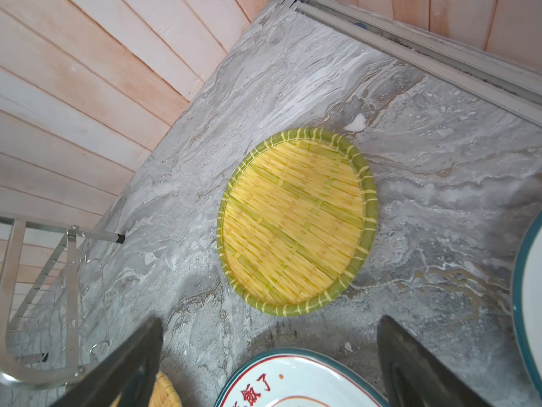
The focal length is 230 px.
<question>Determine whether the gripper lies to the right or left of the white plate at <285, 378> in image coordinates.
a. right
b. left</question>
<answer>b</answer>
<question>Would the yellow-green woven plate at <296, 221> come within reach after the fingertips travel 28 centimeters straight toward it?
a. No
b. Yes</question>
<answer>b</answer>
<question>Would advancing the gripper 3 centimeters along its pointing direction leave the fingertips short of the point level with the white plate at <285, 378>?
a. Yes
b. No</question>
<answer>a</answer>
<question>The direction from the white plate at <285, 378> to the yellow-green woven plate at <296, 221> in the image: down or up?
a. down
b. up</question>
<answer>b</answer>
